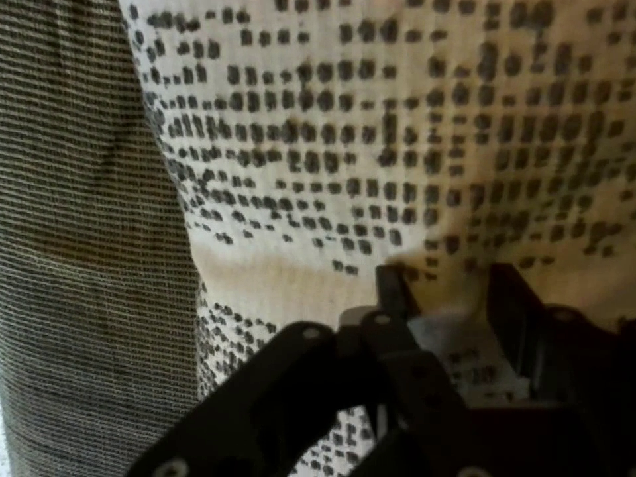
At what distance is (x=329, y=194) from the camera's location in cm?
18.1

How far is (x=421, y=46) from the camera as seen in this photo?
14.5 centimetres

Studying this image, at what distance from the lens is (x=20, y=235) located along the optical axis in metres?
0.332

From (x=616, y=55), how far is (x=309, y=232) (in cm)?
12.1

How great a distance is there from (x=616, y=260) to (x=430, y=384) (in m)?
0.133

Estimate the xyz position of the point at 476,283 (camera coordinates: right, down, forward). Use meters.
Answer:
(0.059, 0.017, 0.176)

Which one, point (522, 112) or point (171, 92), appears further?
point (171, 92)

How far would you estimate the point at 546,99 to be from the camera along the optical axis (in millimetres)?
146

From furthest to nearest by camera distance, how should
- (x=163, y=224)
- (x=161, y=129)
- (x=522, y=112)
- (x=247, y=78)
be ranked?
(x=163, y=224) → (x=161, y=129) → (x=247, y=78) → (x=522, y=112)

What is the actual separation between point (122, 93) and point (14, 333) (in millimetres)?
202

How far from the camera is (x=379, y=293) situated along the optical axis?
0.150 metres

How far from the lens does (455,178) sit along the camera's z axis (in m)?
0.157

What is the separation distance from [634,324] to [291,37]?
0.431ft

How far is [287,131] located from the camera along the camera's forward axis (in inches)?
6.95

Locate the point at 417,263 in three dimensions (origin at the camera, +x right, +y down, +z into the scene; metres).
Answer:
(0.036, 0.009, 0.175)

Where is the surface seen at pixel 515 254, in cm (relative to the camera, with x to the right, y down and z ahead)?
(7.4, 0.6, 17.7)

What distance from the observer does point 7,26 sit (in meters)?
0.284

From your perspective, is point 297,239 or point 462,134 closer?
point 462,134

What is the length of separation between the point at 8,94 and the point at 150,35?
0.512 ft

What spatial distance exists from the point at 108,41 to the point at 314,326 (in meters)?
0.228

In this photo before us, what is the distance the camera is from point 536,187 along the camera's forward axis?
0.536 feet

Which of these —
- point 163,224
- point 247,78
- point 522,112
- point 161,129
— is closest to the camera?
point 522,112
